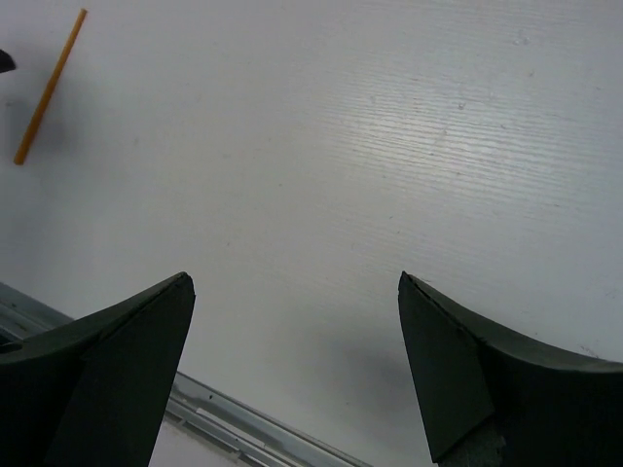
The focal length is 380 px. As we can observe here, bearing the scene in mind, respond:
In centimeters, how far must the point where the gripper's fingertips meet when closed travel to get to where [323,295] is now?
16.5

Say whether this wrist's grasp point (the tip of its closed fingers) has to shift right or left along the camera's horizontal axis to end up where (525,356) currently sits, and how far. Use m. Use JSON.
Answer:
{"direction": "right", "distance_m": 0.046}

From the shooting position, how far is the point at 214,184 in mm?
344

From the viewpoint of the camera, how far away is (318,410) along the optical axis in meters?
0.316

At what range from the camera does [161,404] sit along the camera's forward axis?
11.7cm

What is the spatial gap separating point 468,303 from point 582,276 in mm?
73

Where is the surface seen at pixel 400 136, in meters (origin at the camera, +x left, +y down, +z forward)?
(-0.067, -0.077, 0.286)

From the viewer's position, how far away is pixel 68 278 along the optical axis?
0.414m

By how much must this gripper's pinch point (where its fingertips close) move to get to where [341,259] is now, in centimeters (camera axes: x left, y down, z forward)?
(-3.0, -0.1, 15.5)

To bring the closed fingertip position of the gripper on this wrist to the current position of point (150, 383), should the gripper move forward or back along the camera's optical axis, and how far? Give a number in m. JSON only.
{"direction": "back", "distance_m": 0.040}

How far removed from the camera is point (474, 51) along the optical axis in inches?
10.47

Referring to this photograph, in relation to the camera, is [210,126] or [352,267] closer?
[352,267]

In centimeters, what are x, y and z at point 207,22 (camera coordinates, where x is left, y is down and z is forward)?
(9.4, -19.6, 34.1)

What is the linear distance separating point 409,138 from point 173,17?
0.252 meters

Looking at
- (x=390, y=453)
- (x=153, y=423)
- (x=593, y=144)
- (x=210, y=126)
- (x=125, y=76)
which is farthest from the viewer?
(x=125, y=76)

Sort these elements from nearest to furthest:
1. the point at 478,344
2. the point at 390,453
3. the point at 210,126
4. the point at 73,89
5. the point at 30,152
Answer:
the point at 478,344
the point at 390,453
the point at 210,126
the point at 73,89
the point at 30,152

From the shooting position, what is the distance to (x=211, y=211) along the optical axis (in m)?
0.345

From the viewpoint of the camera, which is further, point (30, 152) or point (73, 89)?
point (30, 152)

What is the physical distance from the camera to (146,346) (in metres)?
0.106

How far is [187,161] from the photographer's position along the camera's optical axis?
353mm

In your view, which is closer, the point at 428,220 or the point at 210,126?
the point at 428,220

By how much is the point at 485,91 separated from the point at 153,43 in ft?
0.994

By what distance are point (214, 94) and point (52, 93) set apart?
0.212 meters

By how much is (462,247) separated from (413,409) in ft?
0.421

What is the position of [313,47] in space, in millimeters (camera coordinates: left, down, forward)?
(-2, -156, 307)

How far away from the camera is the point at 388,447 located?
0.972 feet

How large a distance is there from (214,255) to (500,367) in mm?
302
